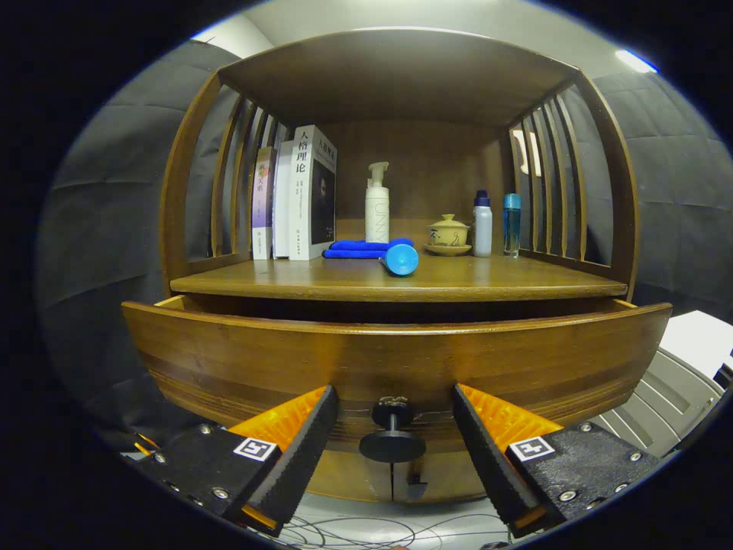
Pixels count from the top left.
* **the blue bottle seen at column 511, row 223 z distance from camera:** 16 in.
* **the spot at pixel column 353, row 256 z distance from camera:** 16 in.
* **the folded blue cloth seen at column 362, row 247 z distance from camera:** 16 in.
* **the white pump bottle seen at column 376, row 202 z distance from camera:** 17 in.
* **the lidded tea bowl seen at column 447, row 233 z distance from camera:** 16 in.
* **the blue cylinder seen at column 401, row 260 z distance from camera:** 9 in.
